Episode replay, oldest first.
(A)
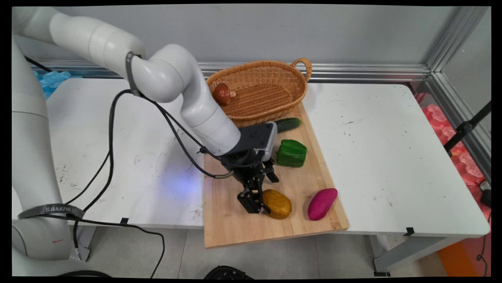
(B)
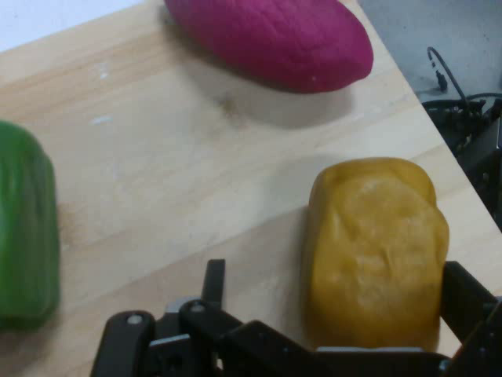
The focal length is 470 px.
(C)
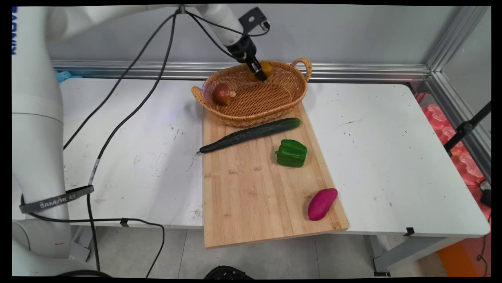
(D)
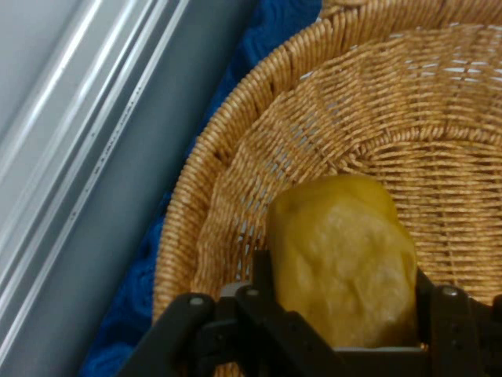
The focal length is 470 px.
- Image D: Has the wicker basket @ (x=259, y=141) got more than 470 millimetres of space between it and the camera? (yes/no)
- no
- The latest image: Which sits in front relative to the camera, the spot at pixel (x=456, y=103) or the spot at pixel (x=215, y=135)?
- the spot at pixel (x=215, y=135)
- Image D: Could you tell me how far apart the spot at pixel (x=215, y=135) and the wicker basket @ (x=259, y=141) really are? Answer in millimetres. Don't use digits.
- thirty millimetres
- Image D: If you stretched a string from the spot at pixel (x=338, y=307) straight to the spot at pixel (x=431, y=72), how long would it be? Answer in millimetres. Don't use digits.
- one hundred sixty-nine millimetres
